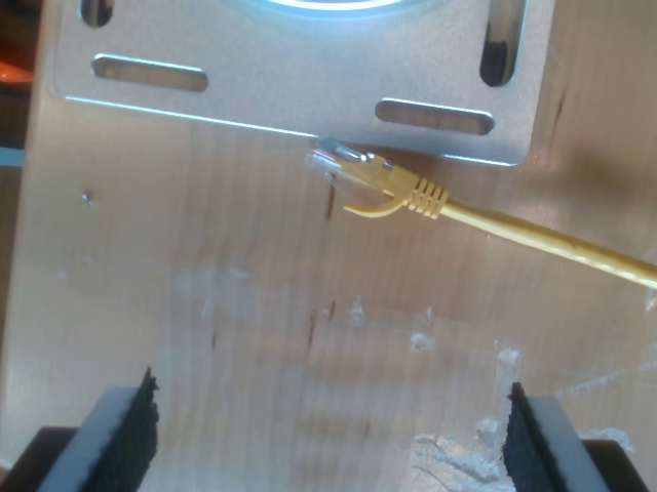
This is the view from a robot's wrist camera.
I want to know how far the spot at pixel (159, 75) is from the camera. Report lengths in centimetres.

16.4 centimetres.

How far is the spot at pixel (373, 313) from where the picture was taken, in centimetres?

17.4 centimetres.

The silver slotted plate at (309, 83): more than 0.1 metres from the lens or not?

Yes.

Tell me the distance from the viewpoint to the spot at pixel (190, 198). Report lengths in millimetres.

173 millimetres.

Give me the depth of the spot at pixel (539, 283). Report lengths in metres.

0.172 metres.

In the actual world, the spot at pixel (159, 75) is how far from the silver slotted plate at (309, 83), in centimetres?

3.9 centimetres.

